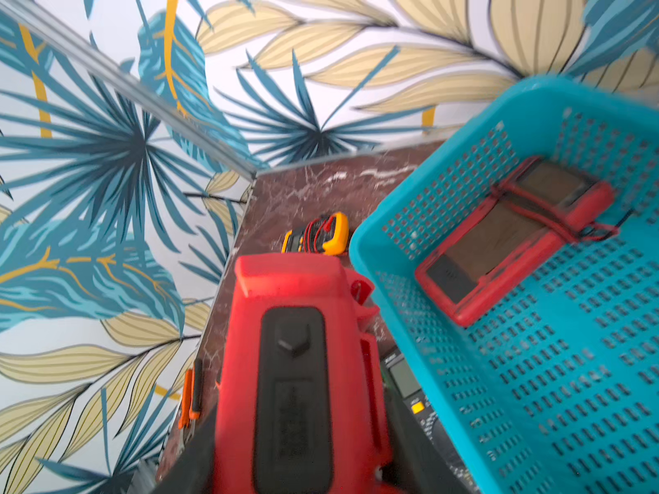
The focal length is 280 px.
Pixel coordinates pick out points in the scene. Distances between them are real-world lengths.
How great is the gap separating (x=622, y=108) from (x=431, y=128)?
26.4 cm

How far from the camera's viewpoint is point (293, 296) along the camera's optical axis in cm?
8.1

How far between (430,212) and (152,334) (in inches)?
25.75

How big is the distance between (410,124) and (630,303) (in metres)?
0.35

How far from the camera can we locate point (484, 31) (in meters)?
0.34

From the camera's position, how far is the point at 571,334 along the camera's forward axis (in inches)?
11.56

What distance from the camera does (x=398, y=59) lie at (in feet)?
1.28

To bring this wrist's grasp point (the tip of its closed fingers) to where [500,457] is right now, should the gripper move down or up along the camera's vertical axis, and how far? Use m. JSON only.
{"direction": "down", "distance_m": 0.107}

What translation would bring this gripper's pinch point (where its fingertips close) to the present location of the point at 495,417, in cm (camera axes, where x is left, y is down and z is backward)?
(-16.2, 10.0, -18.1)

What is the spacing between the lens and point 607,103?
0.825 feet

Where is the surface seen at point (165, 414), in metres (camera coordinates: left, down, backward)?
(0.410, 0.390, -0.665)

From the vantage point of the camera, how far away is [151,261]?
0.62m

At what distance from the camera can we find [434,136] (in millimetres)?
476

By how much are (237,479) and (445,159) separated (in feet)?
1.09

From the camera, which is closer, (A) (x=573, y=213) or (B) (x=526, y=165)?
(A) (x=573, y=213)

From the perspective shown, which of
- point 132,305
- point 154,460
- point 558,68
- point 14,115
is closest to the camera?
point 558,68

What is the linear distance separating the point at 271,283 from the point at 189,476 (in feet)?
0.15

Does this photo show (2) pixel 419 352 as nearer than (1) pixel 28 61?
Yes

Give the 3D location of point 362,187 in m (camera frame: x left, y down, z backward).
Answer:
(-0.059, -0.102, -0.519)

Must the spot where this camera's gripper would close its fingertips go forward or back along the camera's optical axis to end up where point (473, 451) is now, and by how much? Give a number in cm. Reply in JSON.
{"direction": "forward", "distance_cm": 12.5}

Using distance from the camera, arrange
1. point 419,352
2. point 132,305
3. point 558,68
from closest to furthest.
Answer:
point 419,352, point 558,68, point 132,305

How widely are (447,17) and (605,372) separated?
1.238 feet

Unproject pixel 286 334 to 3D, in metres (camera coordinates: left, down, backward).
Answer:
(0.012, 0.021, -0.072)

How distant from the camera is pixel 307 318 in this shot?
0.248 feet

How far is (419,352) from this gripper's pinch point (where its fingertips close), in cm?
20.2

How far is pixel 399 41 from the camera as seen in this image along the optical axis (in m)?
0.37
